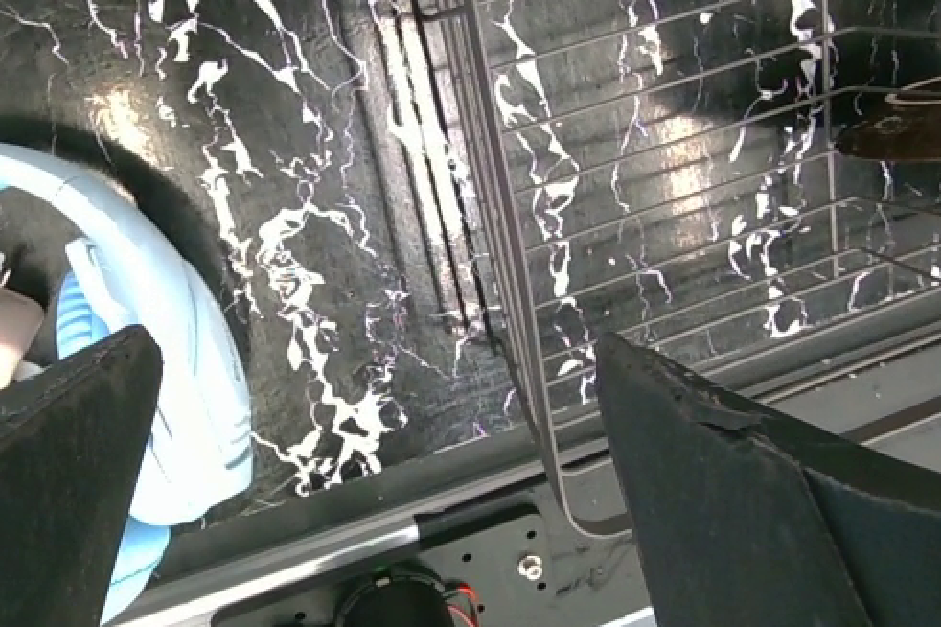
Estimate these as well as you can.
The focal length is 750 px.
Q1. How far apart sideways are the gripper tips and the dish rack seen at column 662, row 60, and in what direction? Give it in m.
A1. right by 0.138 meters

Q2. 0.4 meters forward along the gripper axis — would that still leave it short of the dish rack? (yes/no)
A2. no

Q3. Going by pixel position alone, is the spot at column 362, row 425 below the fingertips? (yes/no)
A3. yes

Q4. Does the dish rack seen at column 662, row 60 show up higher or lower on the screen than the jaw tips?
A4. higher

